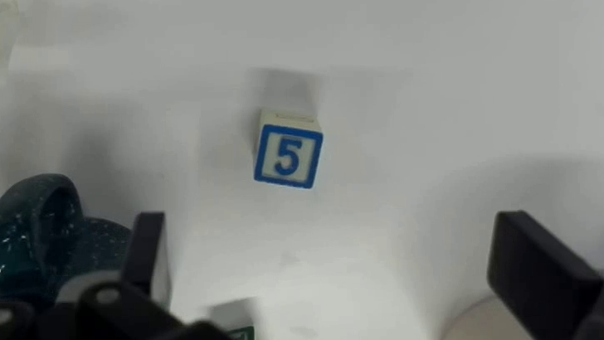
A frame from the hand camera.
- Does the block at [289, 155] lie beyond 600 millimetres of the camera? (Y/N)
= N.
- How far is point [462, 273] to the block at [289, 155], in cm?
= 13.1
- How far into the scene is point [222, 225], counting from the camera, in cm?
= 34.1
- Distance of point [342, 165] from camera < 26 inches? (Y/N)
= Y.
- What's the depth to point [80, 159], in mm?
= 321
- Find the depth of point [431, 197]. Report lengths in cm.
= 34.4
